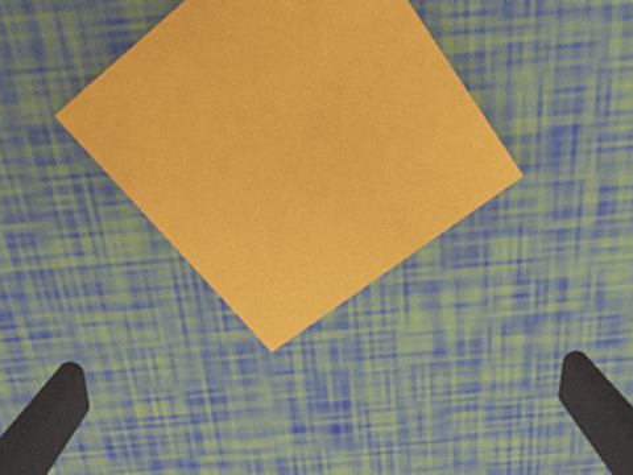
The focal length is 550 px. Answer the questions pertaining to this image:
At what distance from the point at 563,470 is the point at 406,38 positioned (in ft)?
0.482

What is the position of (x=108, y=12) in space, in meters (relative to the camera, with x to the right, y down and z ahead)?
(-0.051, -0.055, 0.135)

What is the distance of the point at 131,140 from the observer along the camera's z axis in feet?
0.461

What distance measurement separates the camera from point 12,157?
147 mm

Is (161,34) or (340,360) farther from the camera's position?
(340,360)

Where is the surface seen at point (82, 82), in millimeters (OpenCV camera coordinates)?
(-59, -39, 141)

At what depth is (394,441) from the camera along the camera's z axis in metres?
0.177

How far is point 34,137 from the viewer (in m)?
0.145

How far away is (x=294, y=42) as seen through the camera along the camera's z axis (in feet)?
0.436

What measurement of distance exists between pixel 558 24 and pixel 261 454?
15.2cm

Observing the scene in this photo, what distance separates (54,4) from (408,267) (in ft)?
0.371

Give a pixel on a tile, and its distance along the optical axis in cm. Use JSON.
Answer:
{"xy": [292, 147], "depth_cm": 14.1}

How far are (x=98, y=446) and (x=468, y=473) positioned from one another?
0.120 meters

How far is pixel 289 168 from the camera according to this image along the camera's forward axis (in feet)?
0.469

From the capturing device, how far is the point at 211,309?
0.161 m

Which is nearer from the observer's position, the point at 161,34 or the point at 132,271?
the point at 161,34

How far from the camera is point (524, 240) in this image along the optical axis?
0.508 ft
